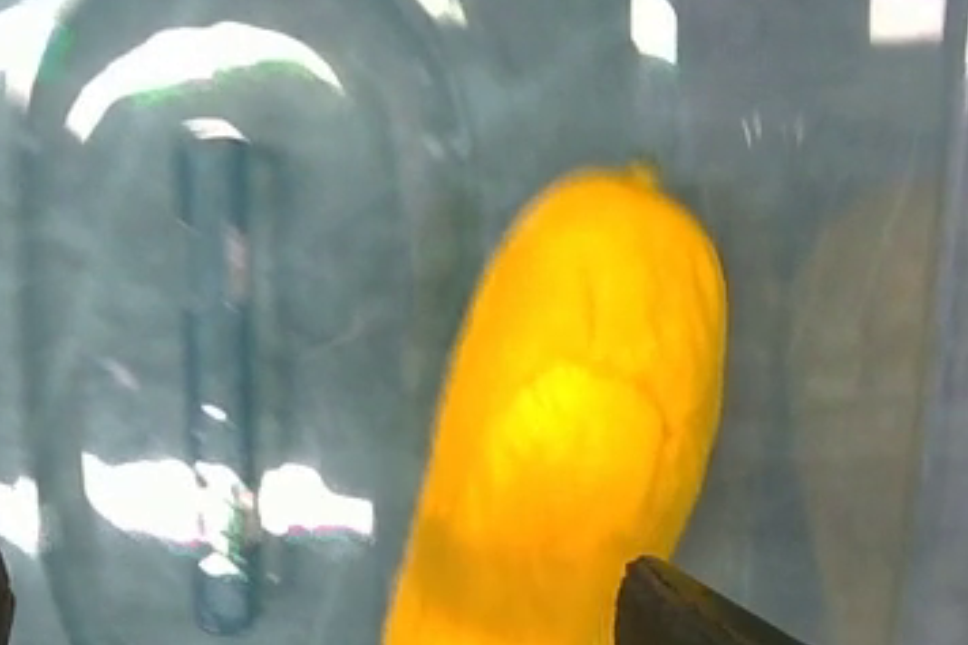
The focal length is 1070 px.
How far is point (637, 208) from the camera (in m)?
0.172
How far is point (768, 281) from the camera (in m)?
0.202
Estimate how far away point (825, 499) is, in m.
0.209
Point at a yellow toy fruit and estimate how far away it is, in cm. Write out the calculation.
Location: (577, 420)
Edges: (428, 473), (674, 542)
Span in pixels = sqrt((674 - 428)^2 + (542 - 473)^2) = 255 px
True span: about 4.3 cm
Distance from the camera = focal length * true span / span in pixels = 1070 * 4.3 / 255 = 18.0 cm
